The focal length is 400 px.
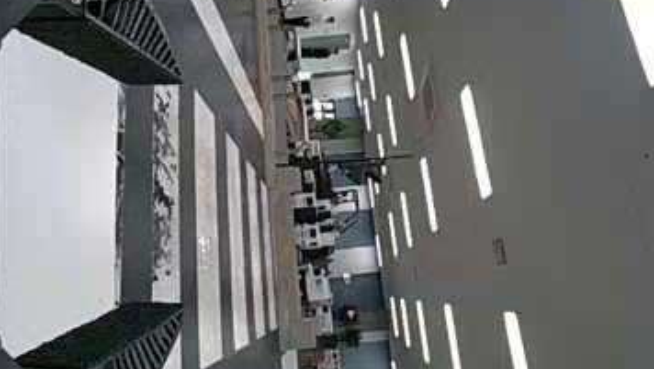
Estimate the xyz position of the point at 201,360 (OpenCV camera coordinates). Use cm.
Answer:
(-91.9, 128.9, 288.6)

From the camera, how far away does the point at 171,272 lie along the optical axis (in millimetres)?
2550

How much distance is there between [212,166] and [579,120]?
2925 mm

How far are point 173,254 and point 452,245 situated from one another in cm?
417.8

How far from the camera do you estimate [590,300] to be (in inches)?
102.52

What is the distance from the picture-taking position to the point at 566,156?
272.4 cm

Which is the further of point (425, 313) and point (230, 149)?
point (425, 313)

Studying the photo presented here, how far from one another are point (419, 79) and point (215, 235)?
456.2 centimetres

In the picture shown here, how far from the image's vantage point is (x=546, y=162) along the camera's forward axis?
3000 millimetres

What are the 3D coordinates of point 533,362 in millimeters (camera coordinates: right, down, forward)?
(1840, 1588, 3491)

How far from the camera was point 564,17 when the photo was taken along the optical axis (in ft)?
8.539

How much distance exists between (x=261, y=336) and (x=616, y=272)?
12.909 ft

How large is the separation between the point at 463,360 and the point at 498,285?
206.9 cm

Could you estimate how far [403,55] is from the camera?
7593 mm

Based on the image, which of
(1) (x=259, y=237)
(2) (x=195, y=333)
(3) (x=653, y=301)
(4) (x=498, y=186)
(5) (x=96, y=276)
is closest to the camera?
(5) (x=96, y=276)

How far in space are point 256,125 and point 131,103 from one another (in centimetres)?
399.5

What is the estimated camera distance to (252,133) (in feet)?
19.024

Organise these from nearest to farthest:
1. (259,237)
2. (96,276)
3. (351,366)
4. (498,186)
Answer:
(96,276) → (498,186) → (259,237) → (351,366)

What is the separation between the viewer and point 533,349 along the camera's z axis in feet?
11.383

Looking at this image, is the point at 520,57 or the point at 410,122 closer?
the point at 520,57

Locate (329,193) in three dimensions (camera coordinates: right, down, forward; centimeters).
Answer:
(7.3, 24.3, 1060.4)

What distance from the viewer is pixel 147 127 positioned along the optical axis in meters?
2.438
